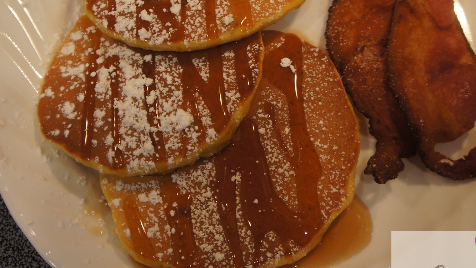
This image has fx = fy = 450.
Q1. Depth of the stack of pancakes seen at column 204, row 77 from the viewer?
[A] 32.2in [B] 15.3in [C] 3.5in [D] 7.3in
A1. [D]

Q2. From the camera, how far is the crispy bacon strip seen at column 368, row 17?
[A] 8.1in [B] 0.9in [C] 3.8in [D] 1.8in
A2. [A]

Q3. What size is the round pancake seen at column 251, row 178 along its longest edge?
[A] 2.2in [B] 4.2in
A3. [B]

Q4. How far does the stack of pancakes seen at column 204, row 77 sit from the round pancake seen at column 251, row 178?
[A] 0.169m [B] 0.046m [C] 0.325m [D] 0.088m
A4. [B]

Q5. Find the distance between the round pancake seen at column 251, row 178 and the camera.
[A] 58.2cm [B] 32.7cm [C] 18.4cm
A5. [C]

